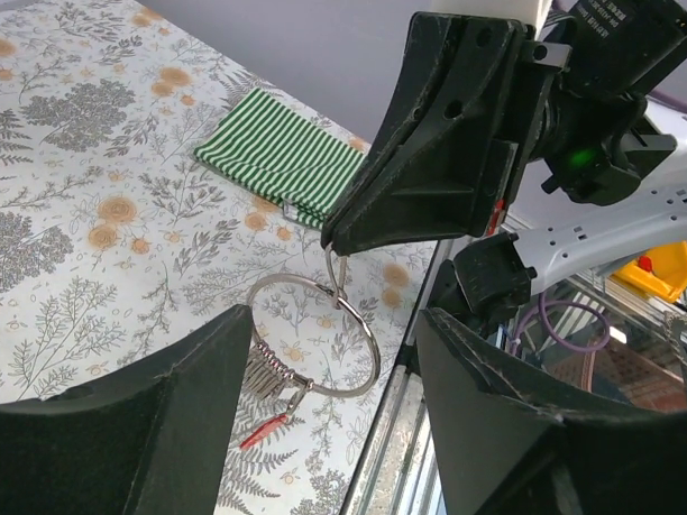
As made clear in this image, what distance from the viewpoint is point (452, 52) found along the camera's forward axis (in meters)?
0.20

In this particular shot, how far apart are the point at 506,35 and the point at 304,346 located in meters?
0.38

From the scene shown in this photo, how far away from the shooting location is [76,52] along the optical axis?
0.61 meters

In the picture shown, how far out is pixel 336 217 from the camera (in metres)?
0.19

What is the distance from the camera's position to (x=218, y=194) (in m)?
0.56

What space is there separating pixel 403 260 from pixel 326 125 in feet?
0.92

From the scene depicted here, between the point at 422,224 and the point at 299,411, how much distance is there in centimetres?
29.5

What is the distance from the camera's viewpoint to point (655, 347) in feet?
2.43

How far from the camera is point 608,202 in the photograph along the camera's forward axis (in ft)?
1.01

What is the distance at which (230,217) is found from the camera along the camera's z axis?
54.9cm

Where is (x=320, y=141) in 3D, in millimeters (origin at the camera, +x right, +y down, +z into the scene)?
(-36, -180, 682)

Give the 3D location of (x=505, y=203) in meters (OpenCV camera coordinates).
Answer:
(0.083, -0.028, 0.223)

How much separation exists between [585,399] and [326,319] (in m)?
0.45

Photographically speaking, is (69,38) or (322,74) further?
(322,74)

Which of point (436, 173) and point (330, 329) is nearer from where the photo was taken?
point (436, 173)

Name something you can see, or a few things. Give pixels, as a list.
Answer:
- red-tagged key (264,430)
- thin silver wire keyring (375,348)

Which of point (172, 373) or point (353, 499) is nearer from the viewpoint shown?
point (172, 373)

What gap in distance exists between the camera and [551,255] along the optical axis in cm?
45.9
